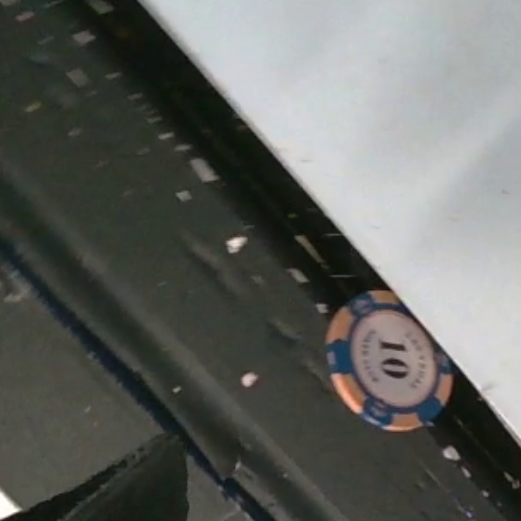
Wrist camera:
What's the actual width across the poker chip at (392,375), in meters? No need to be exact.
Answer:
0.04 meters
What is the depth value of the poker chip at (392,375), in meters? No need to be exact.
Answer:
0.20 meters
